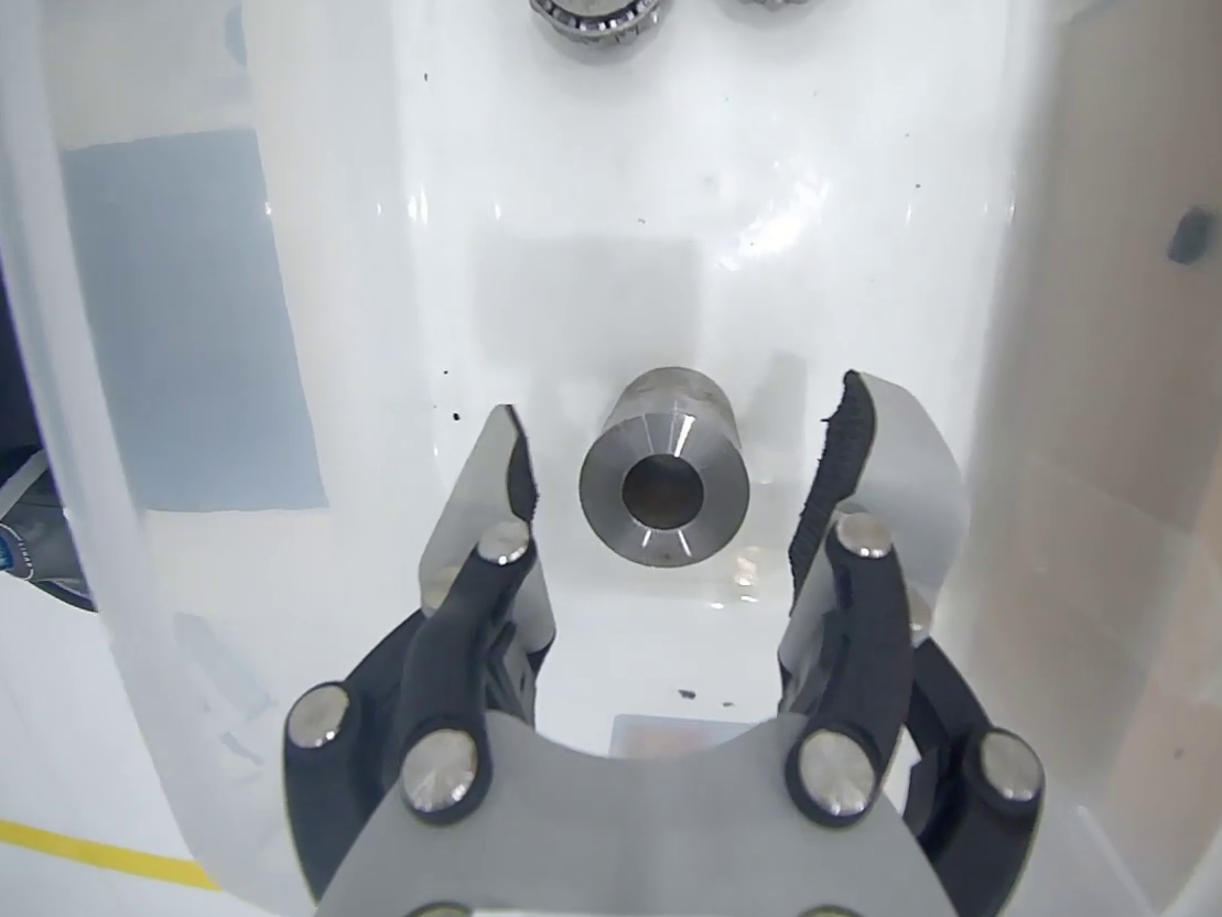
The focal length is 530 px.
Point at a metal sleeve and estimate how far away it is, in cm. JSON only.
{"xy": [661, 494], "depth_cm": 11.7}
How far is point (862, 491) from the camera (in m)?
0.090
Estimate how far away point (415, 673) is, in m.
0.069
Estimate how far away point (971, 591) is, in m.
0.163
